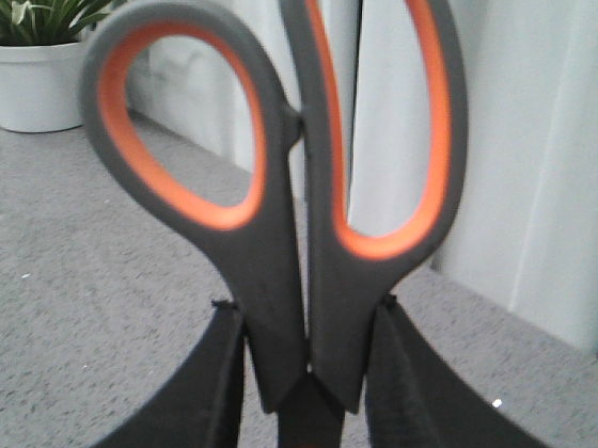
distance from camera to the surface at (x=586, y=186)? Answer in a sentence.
The surface at (x=586, y=186) is at a depth of 37.1 cm.
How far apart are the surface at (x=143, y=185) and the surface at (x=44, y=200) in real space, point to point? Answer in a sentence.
In the real scene, the surface at (x=143, y=185) and the surface at (x=44, y=200) are separated by 59.5 cm, point to point.
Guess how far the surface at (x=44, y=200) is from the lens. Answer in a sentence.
The surface at (x=44, y=200) has a depth from the camera of 62.7 cm.
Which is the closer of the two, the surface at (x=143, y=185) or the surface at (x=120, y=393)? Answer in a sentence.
Of the surface at (x=143, y=185) and the surface at (x=120, y=393), the camera is closer to the surface at (x=143, y=185).
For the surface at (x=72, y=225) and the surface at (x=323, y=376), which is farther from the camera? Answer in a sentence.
Of the surface at (x=72, y=225) and the surface at (x=323, y=376), the more remote from the camera is the surface at (x=72, y=225).
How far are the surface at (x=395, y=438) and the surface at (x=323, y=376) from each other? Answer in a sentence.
The direct distance between the surface at (x=395, y=438) and the surface at (x=323, y=376) works out to 2.7 cm.
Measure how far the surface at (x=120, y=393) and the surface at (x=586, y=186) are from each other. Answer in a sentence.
Going straight from the surface at (x=120, y=393) to the surface at (x=586, y=186) covers 35.6 cm.
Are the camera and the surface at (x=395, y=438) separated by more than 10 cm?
no
